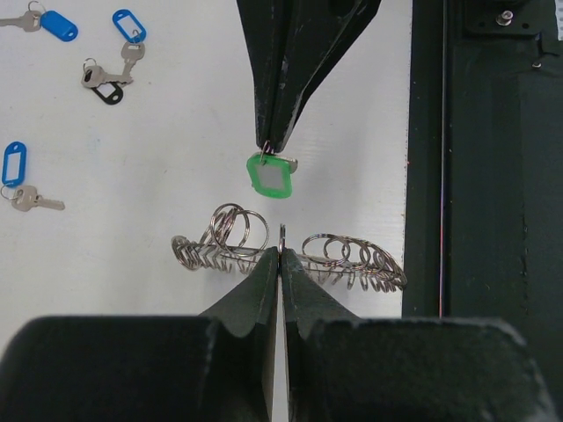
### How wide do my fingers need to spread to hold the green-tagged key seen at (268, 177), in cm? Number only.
2.2

